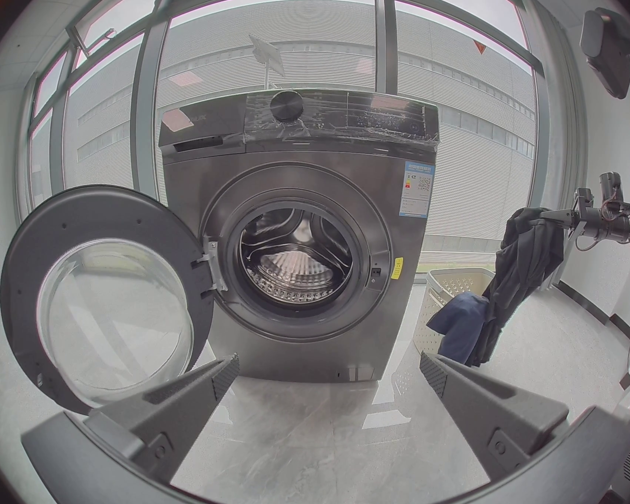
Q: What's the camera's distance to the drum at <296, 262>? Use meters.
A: 0.749
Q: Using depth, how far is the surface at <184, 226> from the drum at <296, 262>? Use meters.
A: 0.457
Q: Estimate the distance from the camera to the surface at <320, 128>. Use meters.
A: 0.309
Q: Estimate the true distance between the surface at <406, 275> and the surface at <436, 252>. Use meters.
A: 1.078
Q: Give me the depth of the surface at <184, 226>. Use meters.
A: 0.344
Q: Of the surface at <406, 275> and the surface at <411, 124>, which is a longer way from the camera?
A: surface at <406, 275>
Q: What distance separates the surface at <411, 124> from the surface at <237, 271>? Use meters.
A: 0.499
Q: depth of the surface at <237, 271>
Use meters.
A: 0.464
